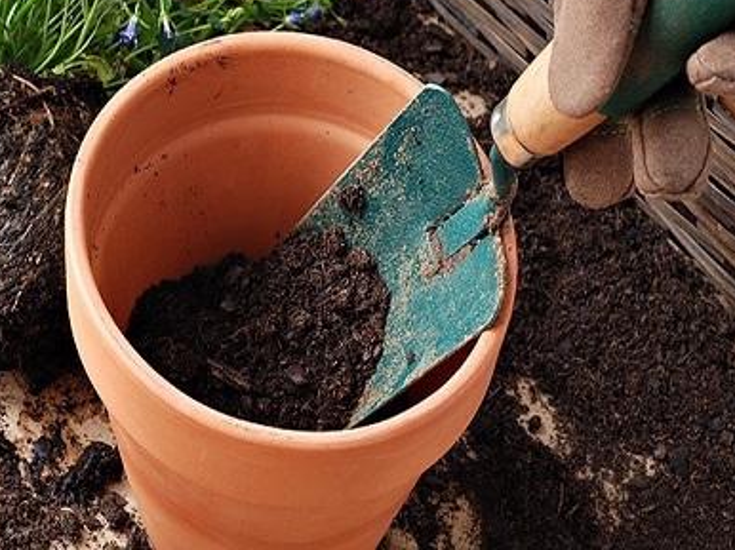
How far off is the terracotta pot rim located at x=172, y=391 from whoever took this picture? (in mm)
Depth: 738 mm.
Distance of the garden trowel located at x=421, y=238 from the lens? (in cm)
82 cm or so.
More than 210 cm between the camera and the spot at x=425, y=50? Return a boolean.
false
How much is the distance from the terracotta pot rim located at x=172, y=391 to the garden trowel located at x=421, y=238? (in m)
About 0.12 m apart.
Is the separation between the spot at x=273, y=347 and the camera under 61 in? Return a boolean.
true
